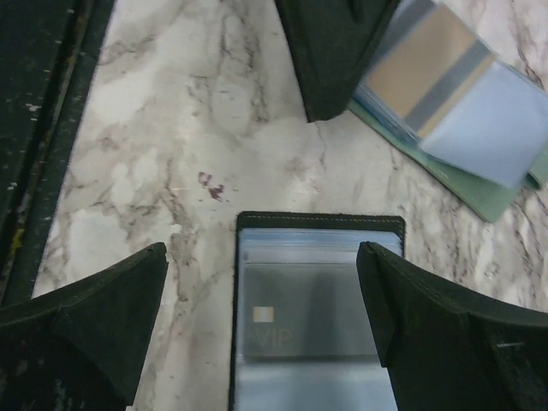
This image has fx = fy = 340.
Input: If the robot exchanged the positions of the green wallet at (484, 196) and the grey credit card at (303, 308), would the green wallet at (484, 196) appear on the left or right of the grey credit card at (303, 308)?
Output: left
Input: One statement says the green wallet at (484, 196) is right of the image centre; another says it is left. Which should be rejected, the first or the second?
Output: the second
